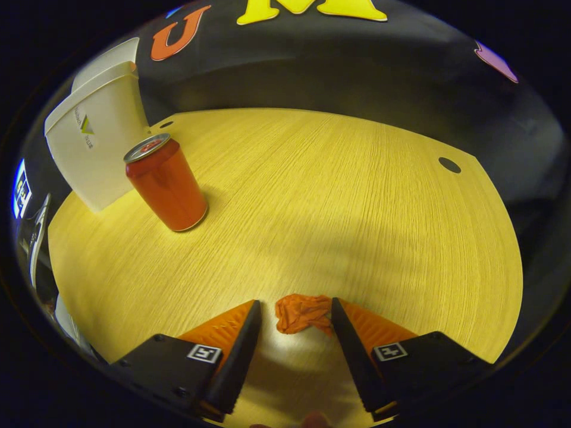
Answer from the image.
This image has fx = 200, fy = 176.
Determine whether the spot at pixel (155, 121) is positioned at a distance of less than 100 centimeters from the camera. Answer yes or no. Yes.
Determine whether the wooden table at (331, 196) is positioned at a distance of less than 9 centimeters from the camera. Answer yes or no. No.
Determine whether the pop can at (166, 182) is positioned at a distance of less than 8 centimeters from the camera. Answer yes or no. No.
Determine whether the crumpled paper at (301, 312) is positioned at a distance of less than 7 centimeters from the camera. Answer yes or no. No.
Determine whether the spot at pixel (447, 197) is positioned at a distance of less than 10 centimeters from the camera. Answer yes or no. No.
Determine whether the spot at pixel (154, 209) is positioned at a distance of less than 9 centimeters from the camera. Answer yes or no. No.
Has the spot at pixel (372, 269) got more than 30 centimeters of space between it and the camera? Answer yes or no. No.
